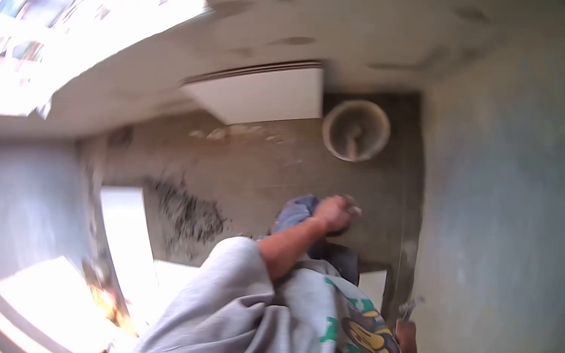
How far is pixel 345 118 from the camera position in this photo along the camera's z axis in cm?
97.6

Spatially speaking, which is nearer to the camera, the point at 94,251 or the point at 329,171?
the point at 329,171

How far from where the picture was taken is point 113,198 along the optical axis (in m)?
1.45

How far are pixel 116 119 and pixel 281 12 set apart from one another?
4.145ft

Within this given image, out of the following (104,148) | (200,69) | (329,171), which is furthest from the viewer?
(104,148)

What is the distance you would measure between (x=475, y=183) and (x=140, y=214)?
1.85 m

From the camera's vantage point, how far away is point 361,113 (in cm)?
97.2

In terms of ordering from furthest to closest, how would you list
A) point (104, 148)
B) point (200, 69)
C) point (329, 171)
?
point (104, 148) → point (329, 171) → point (200, 69)

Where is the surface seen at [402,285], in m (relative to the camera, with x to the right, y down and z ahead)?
(0.741, 0.676, 1.171)

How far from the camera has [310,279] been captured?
365 millimetres

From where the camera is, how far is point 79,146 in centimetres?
135.0

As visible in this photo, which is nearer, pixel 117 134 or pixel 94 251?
pixel 117 134

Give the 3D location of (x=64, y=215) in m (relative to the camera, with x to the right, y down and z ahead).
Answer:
(-2.043, 0.384, 1.412)

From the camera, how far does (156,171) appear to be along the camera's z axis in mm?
1361

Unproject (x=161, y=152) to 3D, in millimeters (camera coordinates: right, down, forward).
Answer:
(-792, -155, 1365)

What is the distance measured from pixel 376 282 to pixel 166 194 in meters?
1.41

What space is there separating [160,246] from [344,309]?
1457 millimetres

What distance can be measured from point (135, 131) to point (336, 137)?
1.32 meters

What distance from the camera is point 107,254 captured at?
5.060ft

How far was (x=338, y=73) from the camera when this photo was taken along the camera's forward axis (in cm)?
85.6

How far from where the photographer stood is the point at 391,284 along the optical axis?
3.881 feet

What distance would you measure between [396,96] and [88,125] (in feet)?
6.29
